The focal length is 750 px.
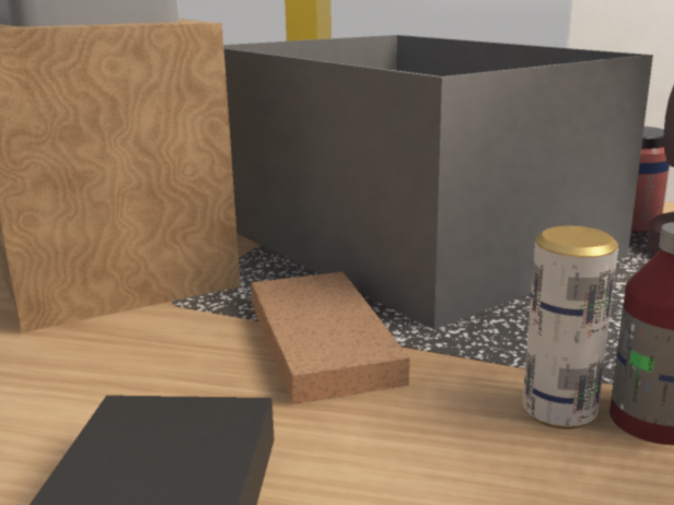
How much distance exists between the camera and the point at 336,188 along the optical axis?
735 millimetres

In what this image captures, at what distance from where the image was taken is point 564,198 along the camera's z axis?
0.73 m

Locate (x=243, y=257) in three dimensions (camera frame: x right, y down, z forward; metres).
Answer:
(-0.105, 0.006, 0.847)

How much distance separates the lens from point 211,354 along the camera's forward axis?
628 mm

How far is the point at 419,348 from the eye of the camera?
629 millimetres

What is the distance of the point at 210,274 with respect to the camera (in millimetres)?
746

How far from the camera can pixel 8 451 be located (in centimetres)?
50.4

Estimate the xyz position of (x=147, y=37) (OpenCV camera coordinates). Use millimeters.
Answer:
(-163, -184, 652)

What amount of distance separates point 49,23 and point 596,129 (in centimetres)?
51.2

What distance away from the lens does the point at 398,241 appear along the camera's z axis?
0.67m

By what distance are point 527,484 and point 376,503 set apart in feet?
0.31

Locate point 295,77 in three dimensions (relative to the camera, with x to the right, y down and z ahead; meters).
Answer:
(-0.041, -0.175, 0.750)

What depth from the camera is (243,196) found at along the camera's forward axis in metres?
0.89

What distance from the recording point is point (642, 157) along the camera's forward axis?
34.01 inches

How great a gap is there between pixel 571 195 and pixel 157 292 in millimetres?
416
